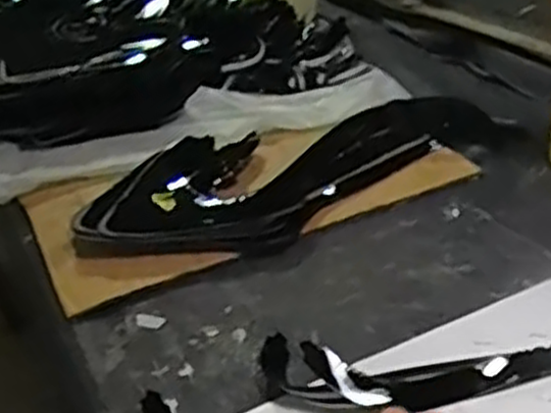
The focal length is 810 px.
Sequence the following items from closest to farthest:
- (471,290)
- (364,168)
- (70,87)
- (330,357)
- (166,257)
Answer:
(330,357), (471,290), (166,257), (364,168), (70,87)

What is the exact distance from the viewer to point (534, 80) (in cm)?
93.1

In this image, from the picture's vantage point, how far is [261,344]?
574mm

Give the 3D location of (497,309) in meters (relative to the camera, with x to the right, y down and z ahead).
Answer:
(0.157, 0.073, 0.571)

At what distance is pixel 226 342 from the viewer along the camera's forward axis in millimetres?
586

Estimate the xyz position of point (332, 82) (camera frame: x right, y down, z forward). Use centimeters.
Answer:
(6.7, -14.8, 95.7)

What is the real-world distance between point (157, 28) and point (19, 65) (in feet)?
0.52

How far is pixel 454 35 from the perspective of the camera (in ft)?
3.44

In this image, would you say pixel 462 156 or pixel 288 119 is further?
pixel 288 119

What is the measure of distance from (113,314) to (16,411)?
1.16 m

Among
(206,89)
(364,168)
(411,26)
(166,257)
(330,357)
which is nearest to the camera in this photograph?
(330,357)

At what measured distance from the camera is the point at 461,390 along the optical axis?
0.50 metres

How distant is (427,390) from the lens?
1.636 feet

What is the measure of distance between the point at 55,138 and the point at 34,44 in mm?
115

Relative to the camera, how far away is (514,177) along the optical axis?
0.73 metres

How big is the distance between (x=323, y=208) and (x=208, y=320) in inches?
6.58

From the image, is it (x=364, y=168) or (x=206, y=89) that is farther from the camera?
(x=206, y=89)

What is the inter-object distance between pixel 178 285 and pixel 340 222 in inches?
5.99

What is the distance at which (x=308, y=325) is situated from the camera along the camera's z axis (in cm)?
58.7

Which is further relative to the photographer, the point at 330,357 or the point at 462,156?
the point at 462,156

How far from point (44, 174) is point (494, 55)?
543 millimetres

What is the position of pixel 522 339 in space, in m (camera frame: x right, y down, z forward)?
(0.162, 0.087, 0.530)

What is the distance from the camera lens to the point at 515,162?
2.479 feet
